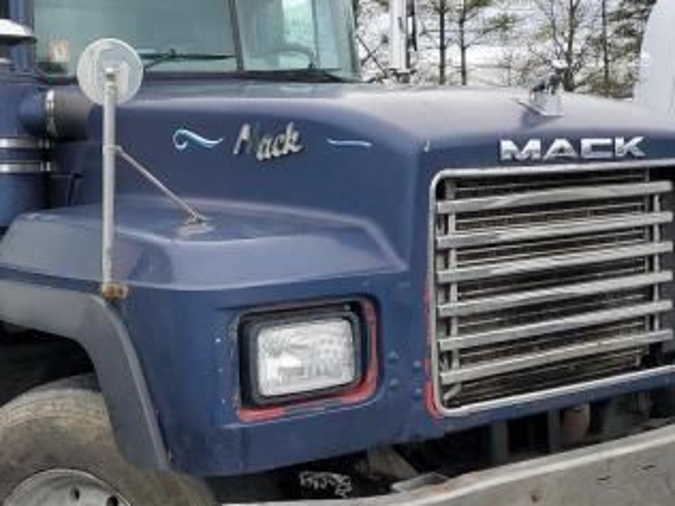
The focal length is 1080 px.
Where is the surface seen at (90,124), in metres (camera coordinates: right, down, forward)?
(-0.86, -0.45, 3.72)

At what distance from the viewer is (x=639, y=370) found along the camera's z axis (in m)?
3.32

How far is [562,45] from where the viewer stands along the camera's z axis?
30.9 metres

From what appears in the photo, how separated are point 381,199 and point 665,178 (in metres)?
1.07

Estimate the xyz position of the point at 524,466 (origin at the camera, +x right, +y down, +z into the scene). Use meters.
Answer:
(0.46, 0.53, 2.75)

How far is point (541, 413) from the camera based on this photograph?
323cm

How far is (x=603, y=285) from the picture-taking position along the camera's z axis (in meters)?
3.16

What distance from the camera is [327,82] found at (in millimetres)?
4343

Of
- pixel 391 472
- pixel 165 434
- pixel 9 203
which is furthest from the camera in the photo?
pixel 9 203

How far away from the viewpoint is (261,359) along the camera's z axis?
2488 mm

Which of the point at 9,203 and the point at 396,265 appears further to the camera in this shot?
the point at 9,203

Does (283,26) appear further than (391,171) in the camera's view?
Yes

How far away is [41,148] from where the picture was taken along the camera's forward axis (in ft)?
12.7

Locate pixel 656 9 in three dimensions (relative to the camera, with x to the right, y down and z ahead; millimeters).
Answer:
(1791, -1376, 6437)

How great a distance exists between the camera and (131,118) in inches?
137

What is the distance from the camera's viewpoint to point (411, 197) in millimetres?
2727

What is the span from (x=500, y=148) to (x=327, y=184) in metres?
0.46

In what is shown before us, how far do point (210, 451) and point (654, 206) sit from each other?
64.9 inches

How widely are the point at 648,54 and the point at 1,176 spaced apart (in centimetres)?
419

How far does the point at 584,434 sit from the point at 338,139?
1.42 metres

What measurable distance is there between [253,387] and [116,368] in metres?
0.36

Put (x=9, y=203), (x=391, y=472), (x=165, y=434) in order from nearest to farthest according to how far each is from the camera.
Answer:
(x=165, y=434), (x=391, y=472), (x=9, y=203)

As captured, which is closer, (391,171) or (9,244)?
(391,171)
